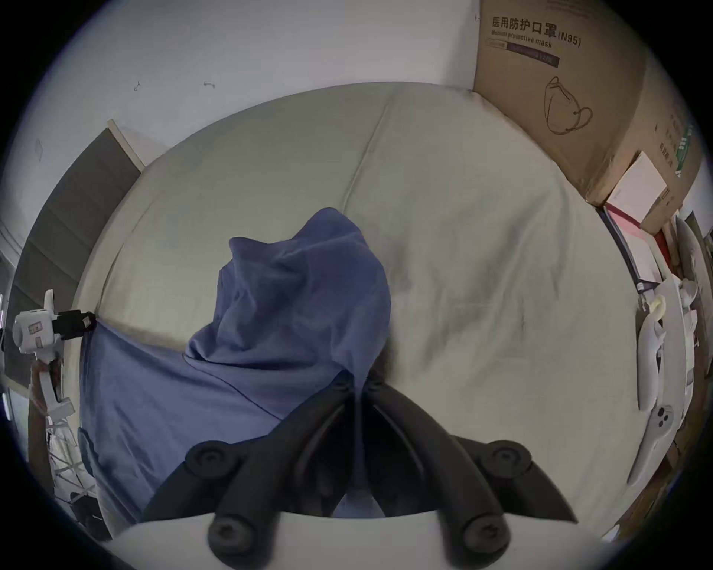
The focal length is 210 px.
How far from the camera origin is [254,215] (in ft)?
0.699

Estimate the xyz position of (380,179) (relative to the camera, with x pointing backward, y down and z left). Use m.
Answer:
(-0.215, -0.119, -0.027)

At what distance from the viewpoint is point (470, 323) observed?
0.140 metres

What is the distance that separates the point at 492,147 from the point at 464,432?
376 millimetres

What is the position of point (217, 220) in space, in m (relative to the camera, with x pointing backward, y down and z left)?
(-0.222, -0.082, 0.176)

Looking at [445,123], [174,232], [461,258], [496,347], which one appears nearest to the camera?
[496,347]

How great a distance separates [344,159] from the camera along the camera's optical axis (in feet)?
0.789

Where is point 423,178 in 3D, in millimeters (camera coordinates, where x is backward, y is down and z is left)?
(-211, -121, -76)

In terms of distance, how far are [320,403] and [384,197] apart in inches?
7.47

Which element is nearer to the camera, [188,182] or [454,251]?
[454,251]

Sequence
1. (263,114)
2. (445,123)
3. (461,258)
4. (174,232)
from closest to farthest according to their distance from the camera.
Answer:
(461,258), (174,232), (445,123), (263,114)

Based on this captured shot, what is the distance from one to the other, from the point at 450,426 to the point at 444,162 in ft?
0.911

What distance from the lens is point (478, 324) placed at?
13.8 cm

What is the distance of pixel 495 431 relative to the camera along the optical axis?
104 mm

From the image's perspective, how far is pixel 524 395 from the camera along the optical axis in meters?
0.110

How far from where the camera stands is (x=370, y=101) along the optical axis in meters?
0.355

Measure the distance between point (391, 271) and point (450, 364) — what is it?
82mm

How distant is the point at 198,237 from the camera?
0.706ft

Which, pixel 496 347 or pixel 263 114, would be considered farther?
pixel 263 114

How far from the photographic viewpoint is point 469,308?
14.4cm

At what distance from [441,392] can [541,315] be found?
0.110 m

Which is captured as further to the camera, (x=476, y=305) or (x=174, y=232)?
(x=174, y=232)

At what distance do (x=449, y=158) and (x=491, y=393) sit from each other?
0.882ft
